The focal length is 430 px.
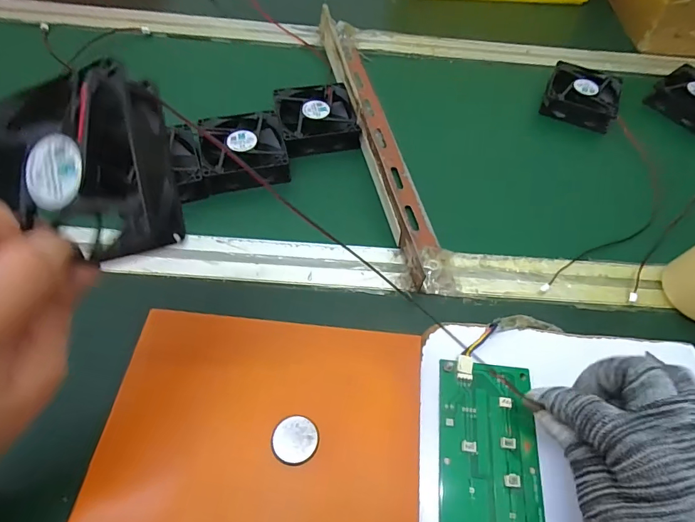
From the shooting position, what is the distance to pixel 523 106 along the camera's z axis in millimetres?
530

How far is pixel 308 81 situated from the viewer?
524mm

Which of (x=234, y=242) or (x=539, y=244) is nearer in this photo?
(x=234, y=242)

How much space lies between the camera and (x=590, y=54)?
565mm

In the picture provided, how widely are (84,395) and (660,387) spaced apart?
39.8cm

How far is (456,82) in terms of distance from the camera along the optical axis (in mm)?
547

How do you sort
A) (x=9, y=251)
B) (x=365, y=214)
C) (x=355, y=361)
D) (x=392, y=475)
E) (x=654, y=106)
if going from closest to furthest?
1. (x=9, y=251)
2. (x=392, y=475)
3. (x=355, y=361)
4. (x=365, y=214)
5. (x=654, y=106)

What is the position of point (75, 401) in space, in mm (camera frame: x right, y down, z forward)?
(-212, 110, 345)

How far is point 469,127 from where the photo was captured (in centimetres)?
55.2

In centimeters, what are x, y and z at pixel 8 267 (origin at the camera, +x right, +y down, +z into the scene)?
(-12.0, 0.2, 15.7)

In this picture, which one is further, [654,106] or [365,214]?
[654,106]

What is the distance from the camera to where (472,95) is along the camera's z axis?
1.790ft

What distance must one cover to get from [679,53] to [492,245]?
0.363 metres

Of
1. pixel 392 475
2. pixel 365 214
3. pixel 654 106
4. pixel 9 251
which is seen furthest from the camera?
pixel 654 106

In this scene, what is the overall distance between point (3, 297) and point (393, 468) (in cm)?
22.5

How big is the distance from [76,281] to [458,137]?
1.587 feet

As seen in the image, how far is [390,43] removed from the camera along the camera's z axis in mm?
550

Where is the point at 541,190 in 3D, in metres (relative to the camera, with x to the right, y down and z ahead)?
(0.245, -0.089, 0.530)

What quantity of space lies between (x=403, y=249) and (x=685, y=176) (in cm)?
33.5

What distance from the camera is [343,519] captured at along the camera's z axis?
0.259m

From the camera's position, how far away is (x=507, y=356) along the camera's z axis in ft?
1.024

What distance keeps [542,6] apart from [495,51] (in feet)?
0.583
